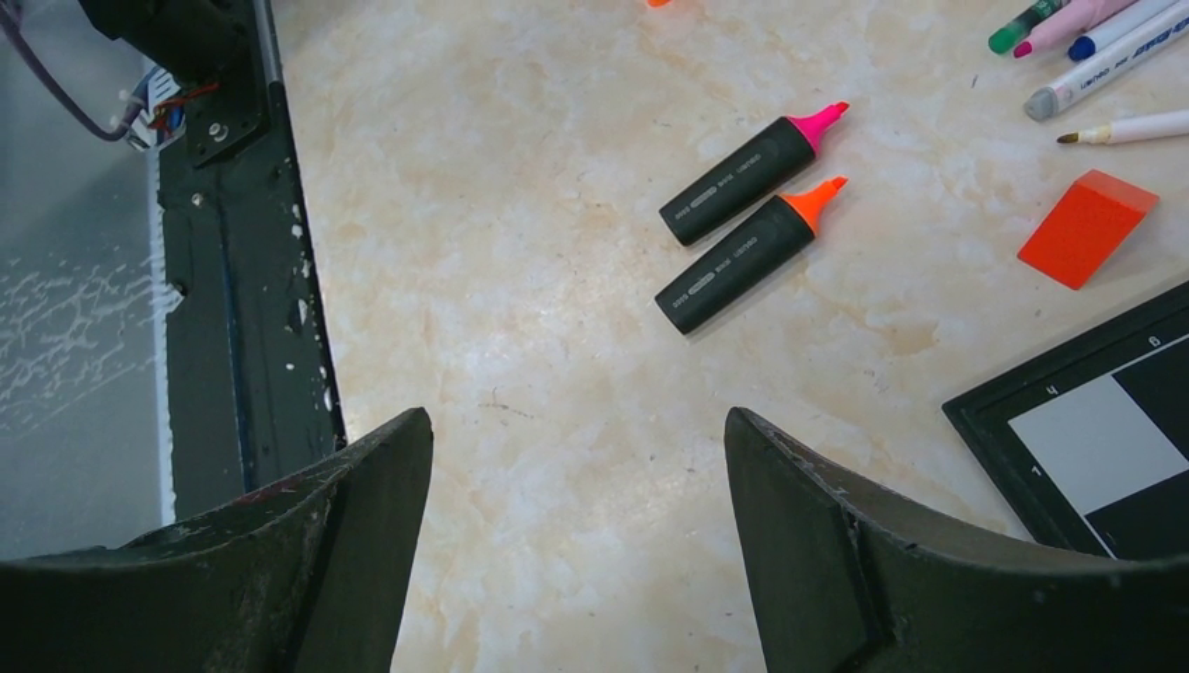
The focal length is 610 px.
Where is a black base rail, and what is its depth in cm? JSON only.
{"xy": [239, 279], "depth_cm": 40.1}
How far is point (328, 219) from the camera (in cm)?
39.2
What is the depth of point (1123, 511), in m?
0.19
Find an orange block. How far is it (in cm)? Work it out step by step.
Position in the image: (1087, 225)
Endpoints: (1058, 201), (1115, 250)
Span in the image = √((1115 - 1058)² + (250 - 201)²) = 75 px
Actual span ≈ 2.7 cm
Distance from the camera = focal length × actual span / span in the image = 610 × 2.7 / 75 = 22.0 cm
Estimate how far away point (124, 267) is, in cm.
44.1
